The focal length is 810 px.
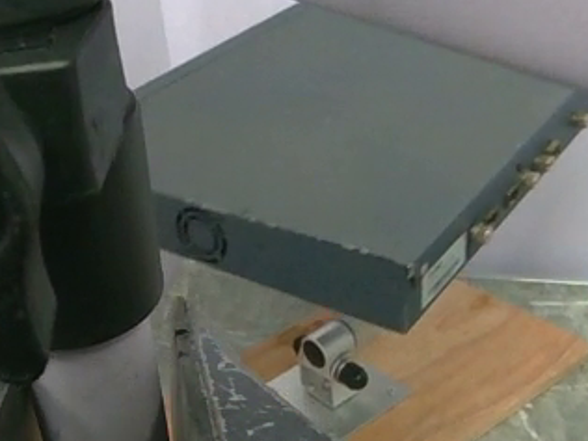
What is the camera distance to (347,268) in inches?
16.44

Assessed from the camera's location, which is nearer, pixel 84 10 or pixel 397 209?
pixel 84 10

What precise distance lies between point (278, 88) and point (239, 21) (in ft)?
1.068

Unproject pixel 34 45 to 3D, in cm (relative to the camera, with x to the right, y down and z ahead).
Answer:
(-2.6, -1.8, 7.8)

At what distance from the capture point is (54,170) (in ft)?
0.266

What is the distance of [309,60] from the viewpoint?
650 mm

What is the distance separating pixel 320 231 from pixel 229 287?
0.527 meters

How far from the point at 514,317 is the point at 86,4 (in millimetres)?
804

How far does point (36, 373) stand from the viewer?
0.085 metres

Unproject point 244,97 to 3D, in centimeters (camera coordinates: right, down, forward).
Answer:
(-3.8, -9.0, 59.3)

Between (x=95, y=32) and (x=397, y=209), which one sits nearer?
(x=95, y=32)

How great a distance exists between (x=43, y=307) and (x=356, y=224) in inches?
13.83

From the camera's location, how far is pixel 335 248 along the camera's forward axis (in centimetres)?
41.6

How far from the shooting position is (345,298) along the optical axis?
1.407 ft

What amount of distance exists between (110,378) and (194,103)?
500 millimetres

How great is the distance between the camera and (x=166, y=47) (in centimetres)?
91.8

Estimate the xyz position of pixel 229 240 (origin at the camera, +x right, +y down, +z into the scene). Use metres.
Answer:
(-0.038, 0.012, 0.457)

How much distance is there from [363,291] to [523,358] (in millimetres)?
422

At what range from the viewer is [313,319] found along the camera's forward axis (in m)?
0.865

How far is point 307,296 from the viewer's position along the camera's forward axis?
443 millimetres
